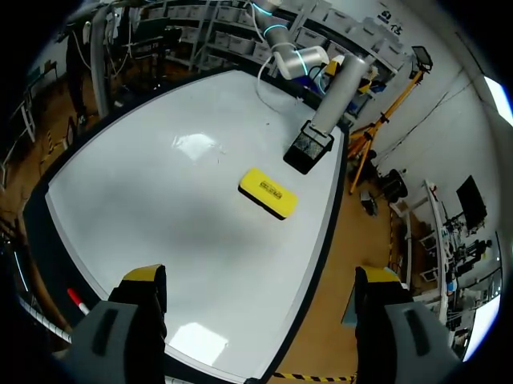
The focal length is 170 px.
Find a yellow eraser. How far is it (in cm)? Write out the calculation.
Pixel: (257, 186)
Opposite edges: (244, 176), (293, 211)
Apparent size = √((293 - 244)² + (211 - 176)²) = 60 px
Physical size ≈ 11.1 cm
Distance from the camera = focal length · physical size / apparent size = 170 · 11.1 / 60 = 31.4 cm
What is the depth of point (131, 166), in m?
0.259
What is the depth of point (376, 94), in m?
1.269
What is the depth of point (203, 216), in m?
0.270
